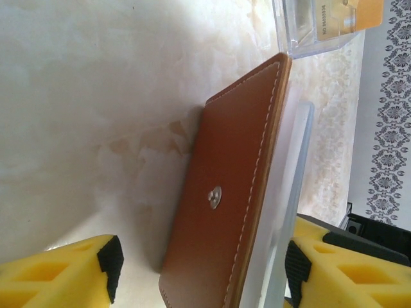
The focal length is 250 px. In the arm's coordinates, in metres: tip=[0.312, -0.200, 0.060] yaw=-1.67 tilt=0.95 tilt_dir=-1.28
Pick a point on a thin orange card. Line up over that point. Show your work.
Thin orange card: pixel (355, 13)
Spot straight below the gripper: (203, 248)
Error right in the image ≈ 0.205 m
Error up in the image ≈ 0.144 m
Image right, in the arm's axes = (cos(yaw), sin(yaw)) = (cos(-1.67), sin(-1.67)) = (-0.099, -0.995)
Image up, in the arm's axes = (-sin(yaw), cos(yaw)) = (0.995, -0.099)
Move = error right × image right + error up × image up = 0.205 × (-0.099, -0.995) + 0.144 × (0.995, -0.099) = (0.123, -0.218) m
Goal = tip + move = (0.312, -0.200) + (0.123, -0.218) = (0.435, -0.418) m
Length of the move = √(0.123² + (-0.218)²) = 0.250 m
Already lined up (within 0.02 m)? 0.250 ≥ 0.02, so no
